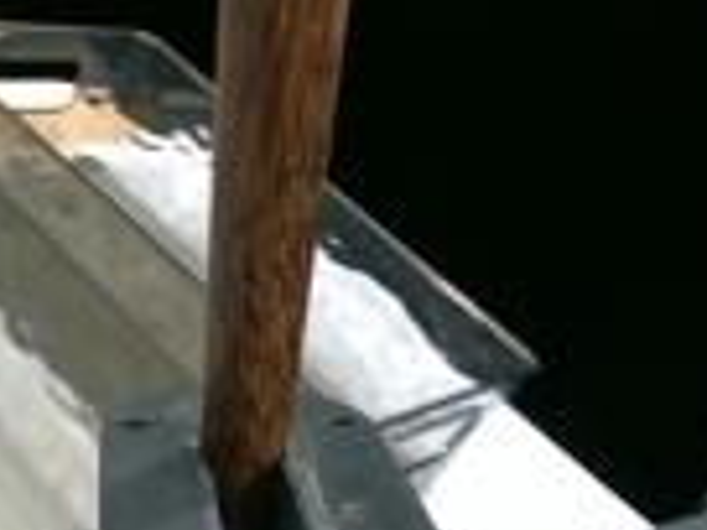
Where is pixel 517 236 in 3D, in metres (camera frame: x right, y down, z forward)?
(0.159, -0.025, 1.209)

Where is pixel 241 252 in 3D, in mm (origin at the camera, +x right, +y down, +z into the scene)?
(-9, -1, 85)

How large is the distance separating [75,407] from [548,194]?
871 millimetres

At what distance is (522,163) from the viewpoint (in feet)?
3.931

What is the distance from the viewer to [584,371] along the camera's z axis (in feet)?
3.913

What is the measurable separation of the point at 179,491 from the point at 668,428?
112.5 centimetres

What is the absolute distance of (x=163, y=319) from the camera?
0.403 meters

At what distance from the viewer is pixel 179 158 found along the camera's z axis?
1.906 ft

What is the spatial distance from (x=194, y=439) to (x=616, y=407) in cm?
112.4

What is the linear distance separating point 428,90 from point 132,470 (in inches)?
45.74

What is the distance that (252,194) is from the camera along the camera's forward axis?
0.083m

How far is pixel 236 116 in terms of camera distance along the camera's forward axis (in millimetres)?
81

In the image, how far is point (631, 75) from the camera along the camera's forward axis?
1142 mm

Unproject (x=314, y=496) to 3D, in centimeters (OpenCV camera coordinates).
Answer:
(-0.3, 1.8, 8.9)

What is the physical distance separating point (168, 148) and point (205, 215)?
0.042 m

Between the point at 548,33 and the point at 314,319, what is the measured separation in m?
0.704

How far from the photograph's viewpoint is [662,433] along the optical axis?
116.4 centimetres

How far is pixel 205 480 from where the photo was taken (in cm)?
9.2
